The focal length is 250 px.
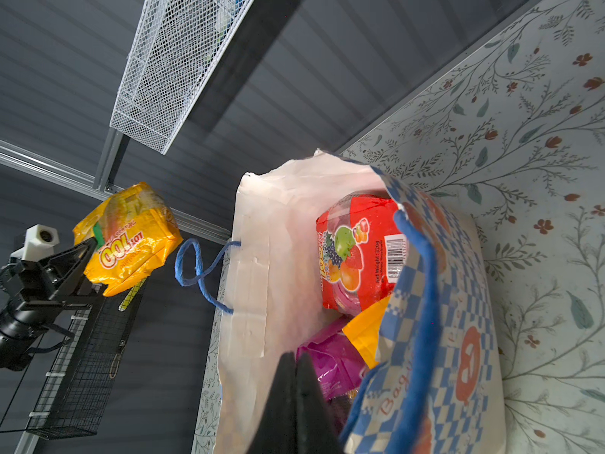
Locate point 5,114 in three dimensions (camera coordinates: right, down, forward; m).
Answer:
(-0.736, -0.262, 0.603)

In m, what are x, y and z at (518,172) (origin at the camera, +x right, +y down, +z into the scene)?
(0.288, -0.069, 0.344)

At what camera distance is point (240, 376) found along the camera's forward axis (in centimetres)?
28.4

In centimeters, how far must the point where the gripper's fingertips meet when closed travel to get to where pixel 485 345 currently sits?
21.5

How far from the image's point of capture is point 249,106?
590 millimetres

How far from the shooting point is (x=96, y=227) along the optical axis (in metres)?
0.389

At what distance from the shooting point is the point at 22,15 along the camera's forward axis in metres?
0.438

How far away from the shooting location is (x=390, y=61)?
50.9 cm

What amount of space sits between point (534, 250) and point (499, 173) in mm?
110

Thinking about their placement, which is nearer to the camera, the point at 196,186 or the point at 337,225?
the point at 337,225

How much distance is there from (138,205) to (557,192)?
1.855ft

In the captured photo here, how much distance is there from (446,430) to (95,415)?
2.730ft

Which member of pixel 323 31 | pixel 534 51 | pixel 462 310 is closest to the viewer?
pixel 462 310

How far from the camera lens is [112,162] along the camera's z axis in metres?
0.720

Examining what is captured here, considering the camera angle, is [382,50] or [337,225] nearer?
[337,225]

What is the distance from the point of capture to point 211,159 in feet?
2.406

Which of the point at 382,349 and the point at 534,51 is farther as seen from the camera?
the point at 534,51

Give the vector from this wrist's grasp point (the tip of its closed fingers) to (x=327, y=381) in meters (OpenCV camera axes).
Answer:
(0.029, 0.106, 0.181)

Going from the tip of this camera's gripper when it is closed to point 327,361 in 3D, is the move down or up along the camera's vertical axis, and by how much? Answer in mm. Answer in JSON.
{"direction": "down", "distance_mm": 89}

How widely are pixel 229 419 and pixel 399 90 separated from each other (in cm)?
62.6

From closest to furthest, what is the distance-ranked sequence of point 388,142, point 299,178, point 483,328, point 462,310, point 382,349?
point 382,349 < point 462,310 < point 483,328 < point 299,178 < point 388,142

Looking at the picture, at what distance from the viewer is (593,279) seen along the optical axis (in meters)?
0.267

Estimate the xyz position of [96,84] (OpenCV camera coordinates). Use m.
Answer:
(-0.456, -0.296, 0.544)

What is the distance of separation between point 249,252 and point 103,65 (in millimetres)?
521

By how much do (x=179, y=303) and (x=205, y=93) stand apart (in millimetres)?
653

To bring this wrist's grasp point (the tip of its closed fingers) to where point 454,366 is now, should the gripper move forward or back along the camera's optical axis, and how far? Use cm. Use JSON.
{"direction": "forward", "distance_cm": 8.8}

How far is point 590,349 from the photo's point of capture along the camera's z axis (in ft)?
0.835
